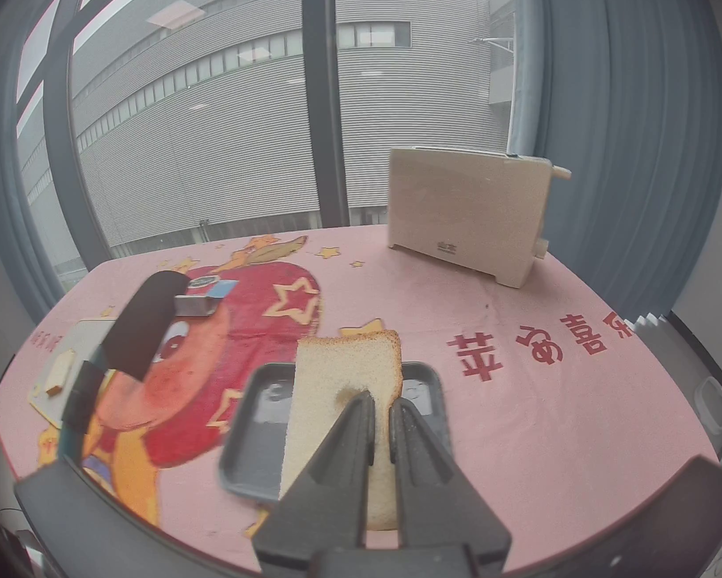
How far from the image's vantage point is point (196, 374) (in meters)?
0.205

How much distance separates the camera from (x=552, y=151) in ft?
1.378

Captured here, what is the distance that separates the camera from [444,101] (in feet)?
1.812

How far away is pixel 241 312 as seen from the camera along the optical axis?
0.281 m

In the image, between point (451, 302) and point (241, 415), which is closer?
point (241, 415)

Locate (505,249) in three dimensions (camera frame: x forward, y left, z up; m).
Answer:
(0.252, -0.179, 0.049)

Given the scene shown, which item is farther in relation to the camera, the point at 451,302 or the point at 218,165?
the point at 218,165

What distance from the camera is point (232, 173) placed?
0.748m

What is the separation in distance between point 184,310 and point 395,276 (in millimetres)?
296

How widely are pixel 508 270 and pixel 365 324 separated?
0.196 metres

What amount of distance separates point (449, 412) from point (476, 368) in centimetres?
5.1

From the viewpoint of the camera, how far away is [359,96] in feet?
1.845

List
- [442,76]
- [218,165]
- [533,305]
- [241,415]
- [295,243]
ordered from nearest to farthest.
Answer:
[241,415] → [533,305] → [295,243] → [442,76] → [218,165]

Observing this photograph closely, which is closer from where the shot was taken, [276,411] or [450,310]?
[276,411]

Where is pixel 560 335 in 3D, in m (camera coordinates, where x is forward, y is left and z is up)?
(0.196, -0.215, -0.053)

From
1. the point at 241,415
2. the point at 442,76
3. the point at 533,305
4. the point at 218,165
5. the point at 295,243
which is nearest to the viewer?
the point at 241,415

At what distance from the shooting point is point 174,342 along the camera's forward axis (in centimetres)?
24.3

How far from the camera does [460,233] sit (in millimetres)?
285

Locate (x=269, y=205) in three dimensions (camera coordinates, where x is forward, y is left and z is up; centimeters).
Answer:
(82.5, 35.4, 31.3)

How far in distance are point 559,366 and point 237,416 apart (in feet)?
0.938

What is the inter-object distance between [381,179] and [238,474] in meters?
0.791

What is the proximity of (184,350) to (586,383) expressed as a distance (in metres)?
0.422

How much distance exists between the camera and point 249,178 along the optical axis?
762mm
